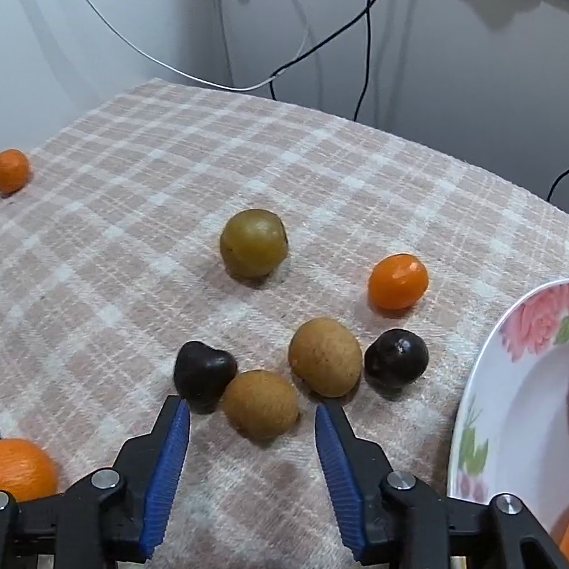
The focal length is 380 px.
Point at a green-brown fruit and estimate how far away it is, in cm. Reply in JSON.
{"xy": [253, 243], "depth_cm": 16.5}
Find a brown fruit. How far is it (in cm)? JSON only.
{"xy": [260, 403], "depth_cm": 12.7}
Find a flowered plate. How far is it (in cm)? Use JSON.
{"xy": [526, 355], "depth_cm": 11.7}
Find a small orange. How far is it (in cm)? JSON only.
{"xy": [398, 281], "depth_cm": 15.1}
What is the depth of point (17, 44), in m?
0.244
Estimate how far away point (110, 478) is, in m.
0.074
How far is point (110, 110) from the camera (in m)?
0.336
